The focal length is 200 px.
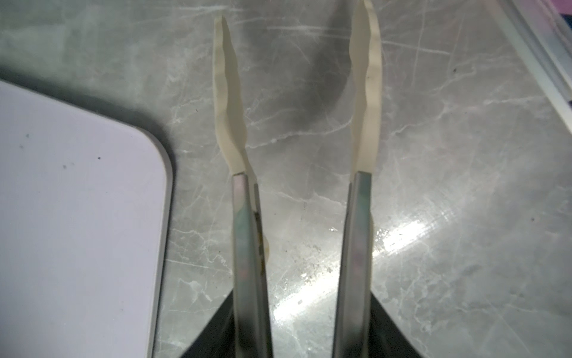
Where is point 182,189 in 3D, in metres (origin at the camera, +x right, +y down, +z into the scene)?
(-0.101, 0.014, 0.172)

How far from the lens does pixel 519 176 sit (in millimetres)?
128

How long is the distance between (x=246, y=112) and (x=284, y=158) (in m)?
0.044

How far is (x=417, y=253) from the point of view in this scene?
14.8 cm

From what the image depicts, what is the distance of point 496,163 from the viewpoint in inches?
5.07

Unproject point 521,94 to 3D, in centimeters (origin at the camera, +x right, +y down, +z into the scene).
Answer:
(13.4, -4.5, 12.0)

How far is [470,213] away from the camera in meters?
0.137

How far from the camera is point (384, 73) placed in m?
0.131

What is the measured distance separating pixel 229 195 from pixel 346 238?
12.0 centimetres

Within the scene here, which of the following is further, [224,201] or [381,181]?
[224,201]

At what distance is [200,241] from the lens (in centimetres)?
17.9

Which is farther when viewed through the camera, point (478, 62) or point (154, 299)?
point (154, 299)

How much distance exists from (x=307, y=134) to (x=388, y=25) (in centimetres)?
8.0

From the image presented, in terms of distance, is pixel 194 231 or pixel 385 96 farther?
pixel 194 231

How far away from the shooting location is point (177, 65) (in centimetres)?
15.3

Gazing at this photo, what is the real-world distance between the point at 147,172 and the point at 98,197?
0.204ft

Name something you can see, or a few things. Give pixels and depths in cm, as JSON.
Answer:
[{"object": "bare tray", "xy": [77, 201], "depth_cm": 19.1}]

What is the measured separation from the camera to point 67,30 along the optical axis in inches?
6.45
